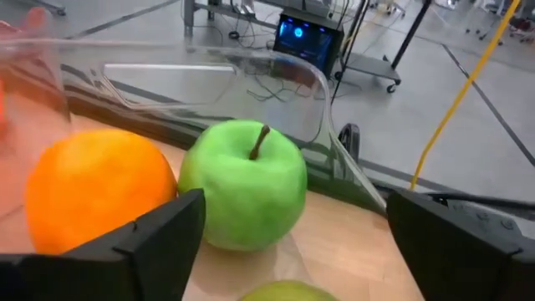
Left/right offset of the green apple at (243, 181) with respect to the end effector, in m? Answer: left 0.023 m
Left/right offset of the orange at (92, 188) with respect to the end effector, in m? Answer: left 0.088 m
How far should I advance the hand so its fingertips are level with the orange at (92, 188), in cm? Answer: 0.9 cm
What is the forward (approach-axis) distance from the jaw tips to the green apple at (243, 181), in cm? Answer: 2.6 cm
